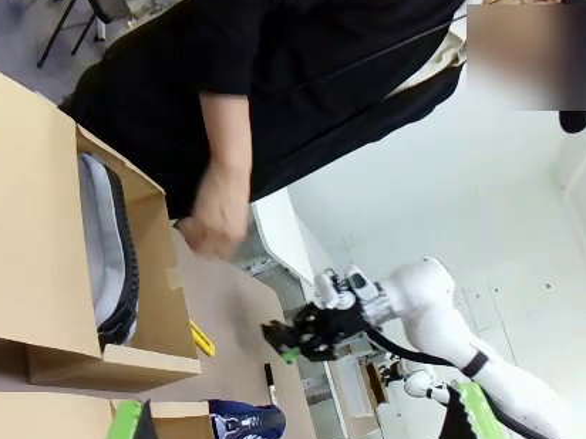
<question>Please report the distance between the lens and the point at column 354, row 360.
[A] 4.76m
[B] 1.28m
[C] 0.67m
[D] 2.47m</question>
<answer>D</answer>
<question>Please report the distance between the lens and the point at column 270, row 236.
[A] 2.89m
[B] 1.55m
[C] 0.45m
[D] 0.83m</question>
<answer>B</answer>
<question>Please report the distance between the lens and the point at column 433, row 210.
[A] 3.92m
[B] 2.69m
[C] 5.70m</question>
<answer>A</answer>
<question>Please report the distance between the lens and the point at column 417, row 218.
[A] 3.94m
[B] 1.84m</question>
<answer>A</answer>
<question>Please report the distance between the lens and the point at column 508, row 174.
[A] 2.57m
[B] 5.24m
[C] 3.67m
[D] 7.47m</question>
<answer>C</answer>
